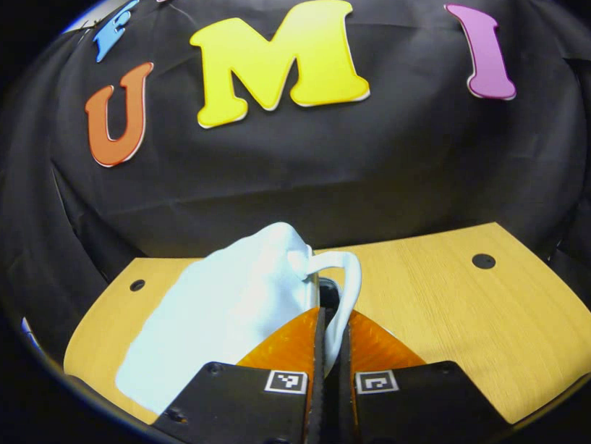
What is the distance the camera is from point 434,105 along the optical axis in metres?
0.319

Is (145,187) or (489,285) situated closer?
(489,285)

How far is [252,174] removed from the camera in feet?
1.461

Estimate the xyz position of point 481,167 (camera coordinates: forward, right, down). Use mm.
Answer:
(360, 395, -132)

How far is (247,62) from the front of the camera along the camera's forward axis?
33.5 centimetres

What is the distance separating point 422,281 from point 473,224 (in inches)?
9.89

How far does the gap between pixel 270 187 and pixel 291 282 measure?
0.317 metres

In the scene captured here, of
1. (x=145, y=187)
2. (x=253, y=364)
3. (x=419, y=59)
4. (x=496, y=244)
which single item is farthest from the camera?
(x=145, y=187)

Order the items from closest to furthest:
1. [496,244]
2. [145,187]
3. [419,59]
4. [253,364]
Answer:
[253,364], [419,59], [496,244], [145,187]

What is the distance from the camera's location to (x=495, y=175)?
0.359 m

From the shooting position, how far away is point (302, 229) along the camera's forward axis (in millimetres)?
501

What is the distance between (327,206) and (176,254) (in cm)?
44.7

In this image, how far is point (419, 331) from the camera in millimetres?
268

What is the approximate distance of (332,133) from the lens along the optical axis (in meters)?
0.384

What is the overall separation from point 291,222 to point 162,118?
412mm

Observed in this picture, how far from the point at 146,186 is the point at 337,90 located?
0.511 meters

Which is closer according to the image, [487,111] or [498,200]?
[487,111]

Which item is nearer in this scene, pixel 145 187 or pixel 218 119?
pixel 218 119

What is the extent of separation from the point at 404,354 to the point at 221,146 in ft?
1.529

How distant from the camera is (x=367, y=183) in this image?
42.4 centimetres

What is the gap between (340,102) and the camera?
354 mm

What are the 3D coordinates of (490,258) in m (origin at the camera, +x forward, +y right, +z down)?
(0.336, 0.390, 0.092)

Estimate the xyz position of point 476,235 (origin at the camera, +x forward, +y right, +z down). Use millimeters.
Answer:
(412, 416, 41)
